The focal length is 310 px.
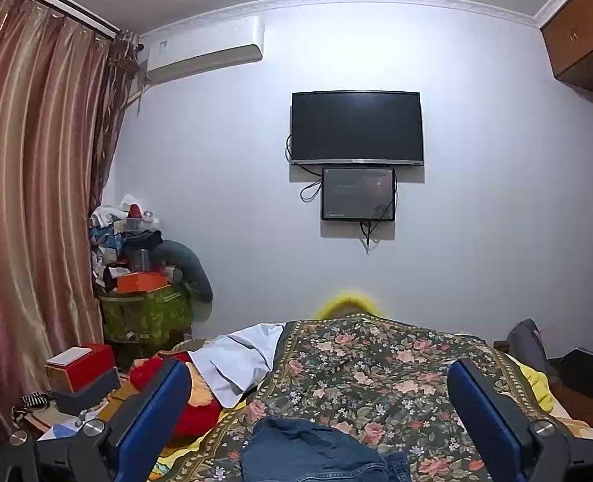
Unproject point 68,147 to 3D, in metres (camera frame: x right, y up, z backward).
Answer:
(-1.418, 0.615, -1.502)

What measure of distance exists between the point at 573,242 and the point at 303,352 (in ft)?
6.366

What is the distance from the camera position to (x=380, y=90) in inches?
64.82

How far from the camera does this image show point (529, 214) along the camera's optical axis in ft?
5.096

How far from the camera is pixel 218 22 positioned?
185.4 centimetres

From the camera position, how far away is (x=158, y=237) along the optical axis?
5.577ft

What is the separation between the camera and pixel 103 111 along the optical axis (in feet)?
5.792

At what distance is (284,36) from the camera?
179.0 cm

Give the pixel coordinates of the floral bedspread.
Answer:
(400,373)

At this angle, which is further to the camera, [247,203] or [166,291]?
[247,203]

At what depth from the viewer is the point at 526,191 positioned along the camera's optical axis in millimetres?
1549

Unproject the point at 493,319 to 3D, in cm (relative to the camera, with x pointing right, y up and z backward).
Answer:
(122.7, -46.6, -162.8)

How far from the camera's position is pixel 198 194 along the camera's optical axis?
1944 mm

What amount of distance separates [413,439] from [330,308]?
1.318 metres

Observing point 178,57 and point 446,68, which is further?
point 178,57

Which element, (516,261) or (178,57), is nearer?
(516,261)

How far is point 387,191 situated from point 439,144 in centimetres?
46.1

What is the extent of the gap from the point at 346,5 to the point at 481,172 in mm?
1445
